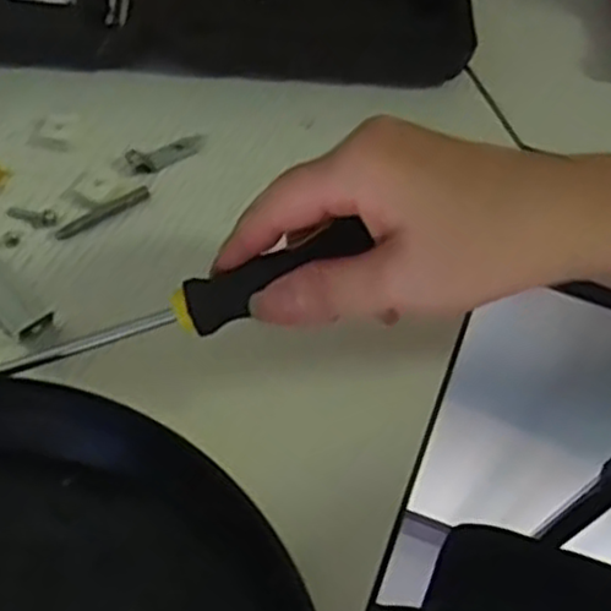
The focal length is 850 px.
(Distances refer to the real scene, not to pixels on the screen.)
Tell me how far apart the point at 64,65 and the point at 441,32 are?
7.67 inches

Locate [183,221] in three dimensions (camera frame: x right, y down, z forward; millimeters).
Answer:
(-59, -41, 415)

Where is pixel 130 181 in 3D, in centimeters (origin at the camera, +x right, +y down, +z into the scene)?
(-8.5, -6.0, 41.8)

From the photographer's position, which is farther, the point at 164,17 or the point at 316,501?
the point at 164,17

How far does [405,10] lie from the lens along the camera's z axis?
46.9 cm

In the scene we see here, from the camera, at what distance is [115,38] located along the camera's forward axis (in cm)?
44.7

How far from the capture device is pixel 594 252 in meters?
0.280

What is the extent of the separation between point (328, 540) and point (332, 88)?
0.243 m

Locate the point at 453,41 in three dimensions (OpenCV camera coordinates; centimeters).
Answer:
(7.7, -13.7, 44.7)

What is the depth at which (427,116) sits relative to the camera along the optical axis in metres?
0.458

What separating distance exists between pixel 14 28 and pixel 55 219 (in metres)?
0.117

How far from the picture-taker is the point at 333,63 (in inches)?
18.49

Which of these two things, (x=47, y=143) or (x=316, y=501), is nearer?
(x=316, y=501)

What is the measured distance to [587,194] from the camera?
11.23 inches

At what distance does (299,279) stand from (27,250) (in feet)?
0.529

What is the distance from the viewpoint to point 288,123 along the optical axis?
44.9 cm

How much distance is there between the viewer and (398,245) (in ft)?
0.895

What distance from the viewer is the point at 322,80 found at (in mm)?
463

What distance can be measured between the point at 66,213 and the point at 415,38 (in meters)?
0.203

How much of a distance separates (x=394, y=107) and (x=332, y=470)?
0.209 meters
